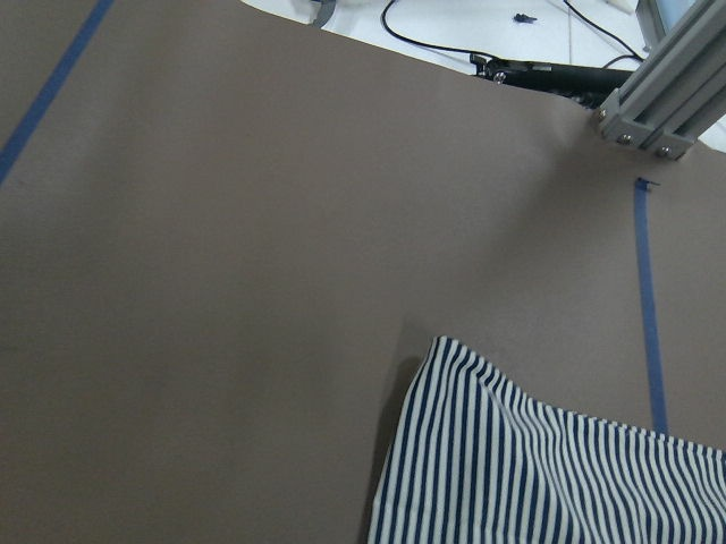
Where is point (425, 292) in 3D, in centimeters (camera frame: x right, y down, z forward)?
(3.7, 1.1, 31.6)

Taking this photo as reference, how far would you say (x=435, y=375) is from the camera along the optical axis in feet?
0.925

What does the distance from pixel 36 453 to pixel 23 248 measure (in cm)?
10.7

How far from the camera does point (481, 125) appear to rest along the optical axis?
38.5cm

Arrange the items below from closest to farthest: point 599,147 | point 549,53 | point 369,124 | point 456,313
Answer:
point 456,313 → point 369,124 → point 599,147 → point 549,53

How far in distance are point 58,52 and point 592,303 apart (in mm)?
377

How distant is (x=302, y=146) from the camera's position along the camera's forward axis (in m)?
0.343

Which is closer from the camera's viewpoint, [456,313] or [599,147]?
[456,313]

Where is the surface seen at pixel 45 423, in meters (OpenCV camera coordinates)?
(-0.148, 0.069, 0.245)

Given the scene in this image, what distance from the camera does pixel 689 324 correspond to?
345mm

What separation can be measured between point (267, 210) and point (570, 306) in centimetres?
19.8

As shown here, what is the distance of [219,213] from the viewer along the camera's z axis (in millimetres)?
310

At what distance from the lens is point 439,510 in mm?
258

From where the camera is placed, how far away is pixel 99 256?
284mm

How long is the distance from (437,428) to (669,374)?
16.1 centimetres

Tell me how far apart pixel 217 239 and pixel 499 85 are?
0.820 feet

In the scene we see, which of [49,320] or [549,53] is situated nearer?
[49,320]

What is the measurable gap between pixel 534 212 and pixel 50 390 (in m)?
0.304

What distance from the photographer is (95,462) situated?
0.242m

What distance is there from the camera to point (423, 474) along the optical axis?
0.265m

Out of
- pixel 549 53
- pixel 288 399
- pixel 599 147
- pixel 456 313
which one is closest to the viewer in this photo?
pixel 288 399

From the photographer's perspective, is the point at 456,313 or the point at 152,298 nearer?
the point at 152,298

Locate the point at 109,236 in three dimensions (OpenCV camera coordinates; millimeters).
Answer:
(-140, -21, 290)
